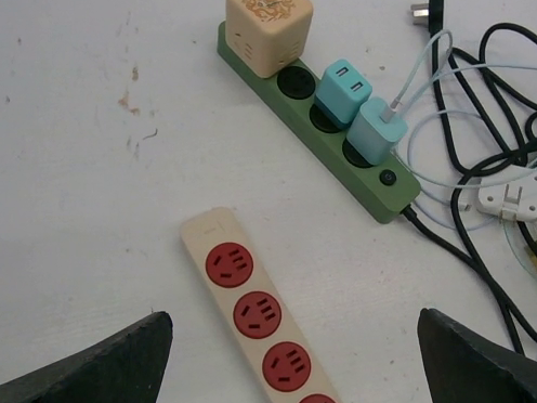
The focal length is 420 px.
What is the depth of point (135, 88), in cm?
38.8
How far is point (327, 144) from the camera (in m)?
0.384
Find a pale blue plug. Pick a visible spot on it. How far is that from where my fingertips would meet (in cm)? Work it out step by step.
Where the fingertips would meet: at (295, 315), depth ≈ 14.8 cm
Pale blue plug: at (344, 89), depth ≈ 34.7 cm
Forward = object depth − fingertip depth = 34.7 − 14.8 = 19.9 cm
Right of the fingertips ≈ 3.0 cm
Down from the fingertips ≈ -15.3 cm
Distance = √(forward² + right² + down²) = √(19.9² + 3.0² + (-15.3)²) = 25.3 cm
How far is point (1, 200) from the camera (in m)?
0.333
